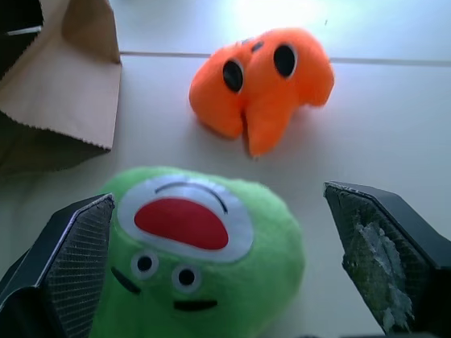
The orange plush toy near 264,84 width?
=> 8.5 centimetres.
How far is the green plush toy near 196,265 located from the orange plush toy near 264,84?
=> 12.3 centimetres.
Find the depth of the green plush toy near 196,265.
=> 11.1 centimetres.
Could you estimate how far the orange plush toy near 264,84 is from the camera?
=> 18.9 centimetres.
